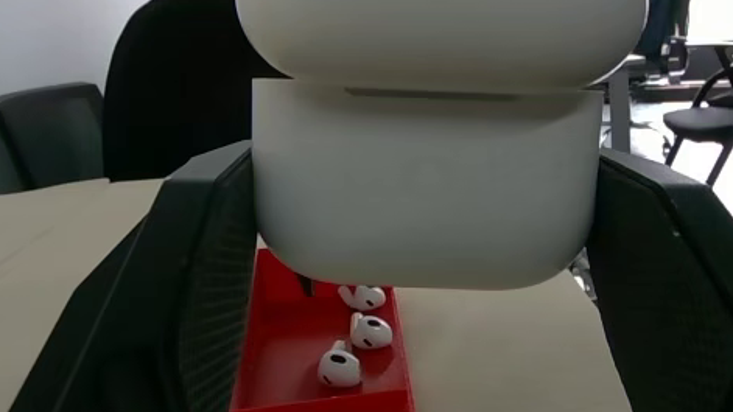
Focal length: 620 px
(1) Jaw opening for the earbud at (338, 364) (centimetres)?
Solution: Somewhere near 1.9 cm.
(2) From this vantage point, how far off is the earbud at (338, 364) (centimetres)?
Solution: Close to 27.6 cm.
